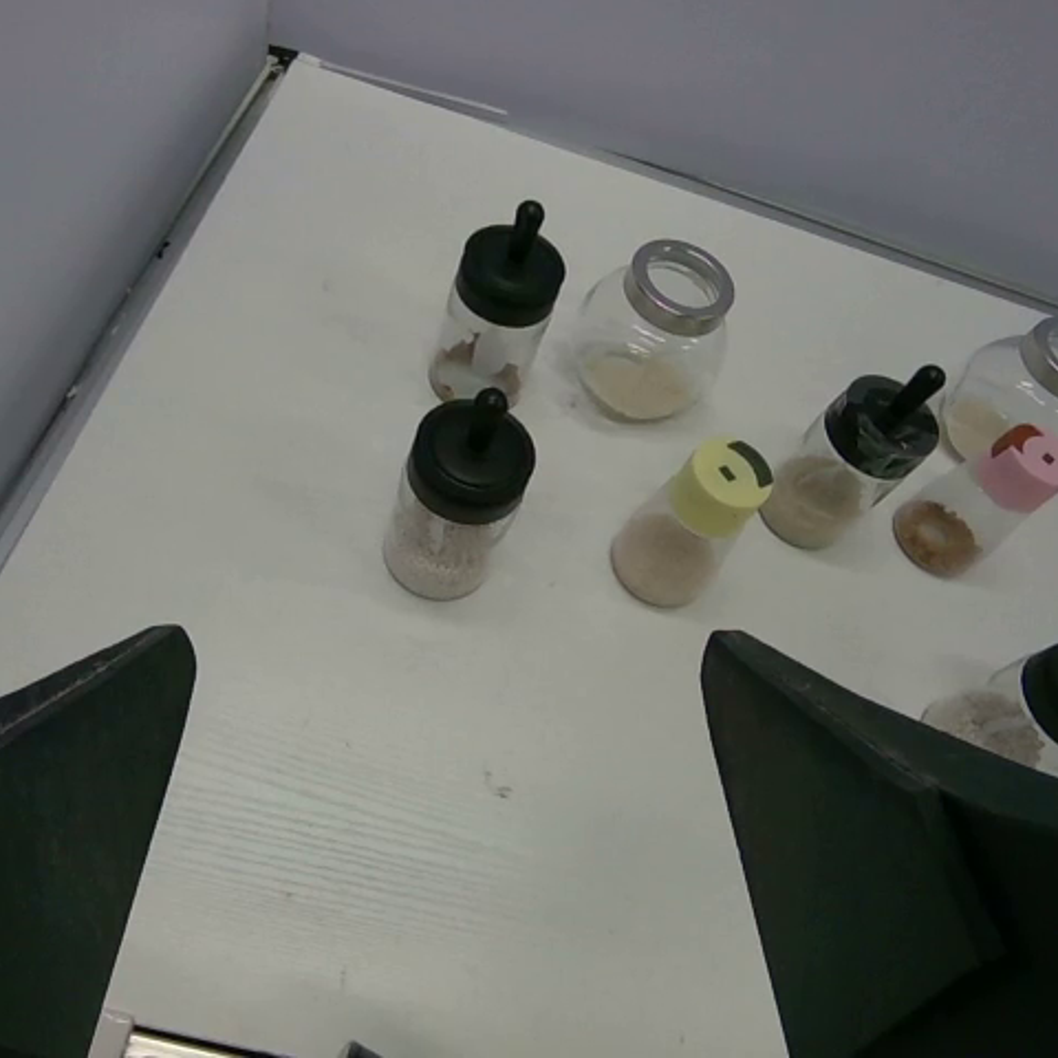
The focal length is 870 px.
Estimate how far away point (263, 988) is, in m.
0.382
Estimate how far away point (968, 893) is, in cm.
6.9
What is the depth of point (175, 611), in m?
0.460
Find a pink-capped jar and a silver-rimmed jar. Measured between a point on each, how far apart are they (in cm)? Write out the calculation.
Pink-capped jar: at (962, 516), depth ~ 55.8 cm
Silver-rimmed jar: at (649, 342), depth ~ 53.5 cm
Offset across the image ~ 23.6 cm
Depth offset = 55.8 - 53.5 = 2.3 cm
Straight-line distance = sqrt(offset across the image**2 + depth offset**2) = sqrt(23.6**2 + 2.3**2) = 23.7 cm
